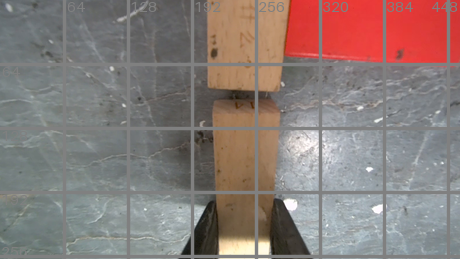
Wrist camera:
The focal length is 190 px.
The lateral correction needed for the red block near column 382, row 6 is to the right.
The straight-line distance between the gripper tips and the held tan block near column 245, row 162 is 3.5 cm.
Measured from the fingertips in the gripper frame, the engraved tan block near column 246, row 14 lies 0.0 cm to the right, 8.5 cm up and 0.1 cm forward.
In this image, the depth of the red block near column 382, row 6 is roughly 5.8 cm.
